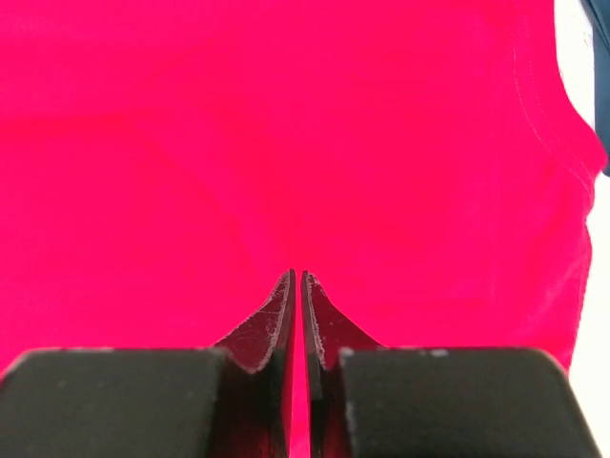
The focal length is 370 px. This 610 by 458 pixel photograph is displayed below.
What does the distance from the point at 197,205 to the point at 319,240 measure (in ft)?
0.219

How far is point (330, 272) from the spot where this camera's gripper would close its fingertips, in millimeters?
58

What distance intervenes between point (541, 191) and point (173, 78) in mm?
215

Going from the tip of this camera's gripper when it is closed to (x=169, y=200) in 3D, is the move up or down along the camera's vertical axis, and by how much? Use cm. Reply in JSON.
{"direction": "up", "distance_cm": 3.6}

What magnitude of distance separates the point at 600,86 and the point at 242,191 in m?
0.216

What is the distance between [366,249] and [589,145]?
146mm

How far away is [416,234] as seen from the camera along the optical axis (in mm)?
210

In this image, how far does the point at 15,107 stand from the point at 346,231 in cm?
17.3

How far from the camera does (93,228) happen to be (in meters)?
0.186

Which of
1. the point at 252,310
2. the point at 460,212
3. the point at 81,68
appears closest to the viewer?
the point at 252,310

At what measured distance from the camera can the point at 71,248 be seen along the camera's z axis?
18.5 cm

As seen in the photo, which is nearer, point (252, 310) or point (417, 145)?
point (252, 310)

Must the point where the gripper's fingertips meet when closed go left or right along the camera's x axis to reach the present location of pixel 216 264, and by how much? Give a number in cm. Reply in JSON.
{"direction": "left", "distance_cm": 4.3}

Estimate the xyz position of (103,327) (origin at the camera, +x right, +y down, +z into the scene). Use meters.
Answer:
(-0.104, 0.051, 0.192)

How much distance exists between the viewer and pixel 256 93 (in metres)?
0.191

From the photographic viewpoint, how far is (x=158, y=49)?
18.2 centimetres

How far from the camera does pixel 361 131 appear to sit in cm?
20.0

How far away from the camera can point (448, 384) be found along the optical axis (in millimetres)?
32

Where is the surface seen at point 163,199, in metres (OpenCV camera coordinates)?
(-0.071, -0.015, 0.189)

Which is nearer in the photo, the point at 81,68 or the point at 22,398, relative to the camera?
the point at 22,398

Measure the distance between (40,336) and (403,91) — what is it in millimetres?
228

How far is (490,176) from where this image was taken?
213 millimetres

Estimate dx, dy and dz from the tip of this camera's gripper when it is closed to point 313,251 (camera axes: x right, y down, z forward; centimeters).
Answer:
(0.7, -0.9, 5.4)

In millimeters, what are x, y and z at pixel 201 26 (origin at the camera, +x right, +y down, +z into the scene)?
(-51, -101, 184)

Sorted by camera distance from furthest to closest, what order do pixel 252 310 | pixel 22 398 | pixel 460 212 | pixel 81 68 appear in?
pixel 460 212, pixel 81 68, pixel 252 310, pixel 22 398

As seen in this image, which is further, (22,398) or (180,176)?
(180,176)

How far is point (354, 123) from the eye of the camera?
0.199 metres
